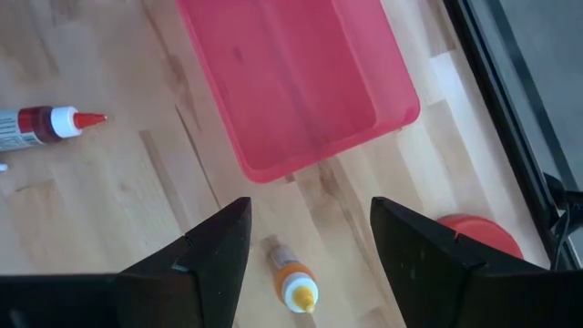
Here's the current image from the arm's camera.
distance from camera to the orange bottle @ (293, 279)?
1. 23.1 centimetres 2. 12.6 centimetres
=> 1.
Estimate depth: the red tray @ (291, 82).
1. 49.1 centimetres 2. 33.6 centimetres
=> 2.
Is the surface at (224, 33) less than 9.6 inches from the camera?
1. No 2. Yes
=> 1.
